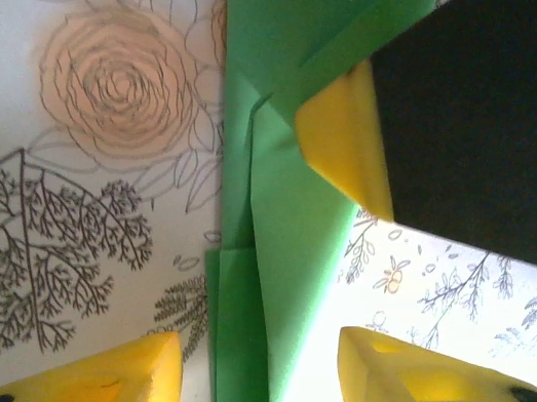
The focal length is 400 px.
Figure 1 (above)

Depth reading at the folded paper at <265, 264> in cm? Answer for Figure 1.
~12.0 cm.
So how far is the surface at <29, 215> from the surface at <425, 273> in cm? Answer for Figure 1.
~13.6 cm.
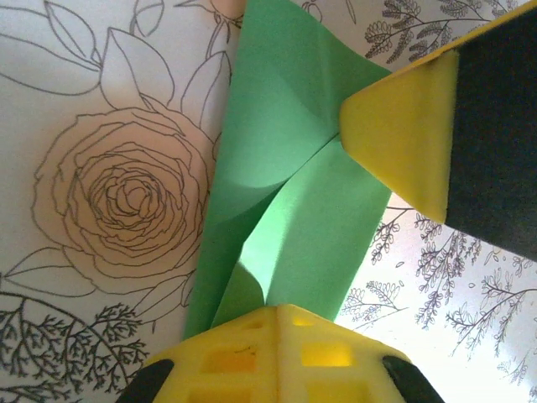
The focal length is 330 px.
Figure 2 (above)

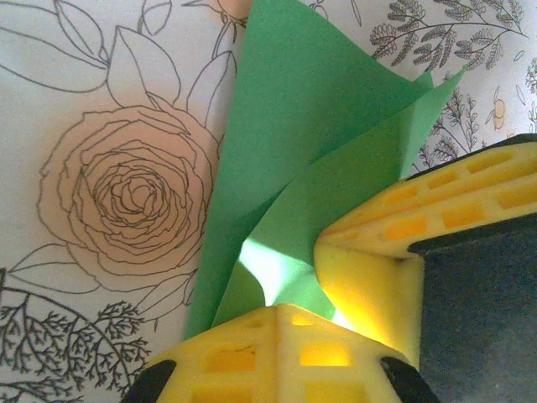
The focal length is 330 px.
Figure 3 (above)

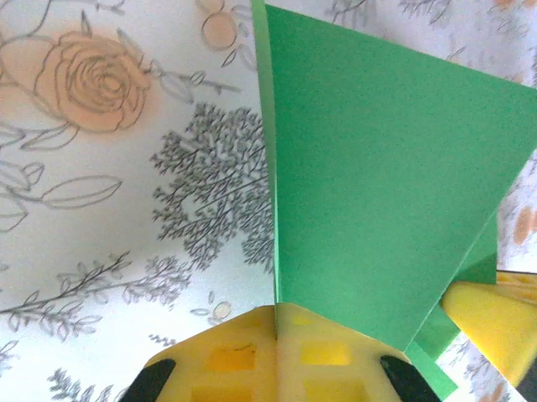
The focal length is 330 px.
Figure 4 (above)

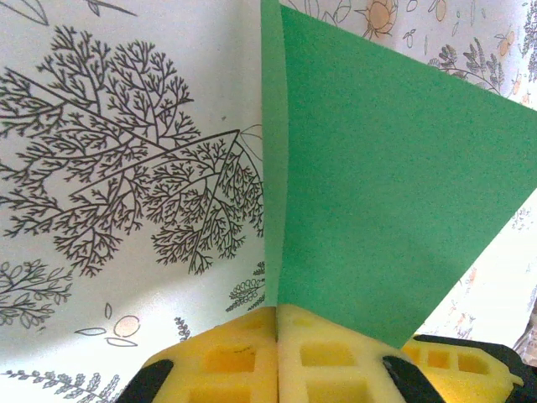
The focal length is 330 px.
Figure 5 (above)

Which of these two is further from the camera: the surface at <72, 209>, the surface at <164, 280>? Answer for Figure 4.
The surface at <164, 280>.
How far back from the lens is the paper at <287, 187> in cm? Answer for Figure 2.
~8.9 cm.
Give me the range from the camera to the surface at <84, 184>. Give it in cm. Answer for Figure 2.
~6.7 cm.
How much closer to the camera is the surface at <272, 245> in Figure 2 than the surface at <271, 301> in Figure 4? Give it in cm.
5.6 cm.
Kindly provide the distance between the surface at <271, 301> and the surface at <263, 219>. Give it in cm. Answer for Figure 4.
~3.8 cm.
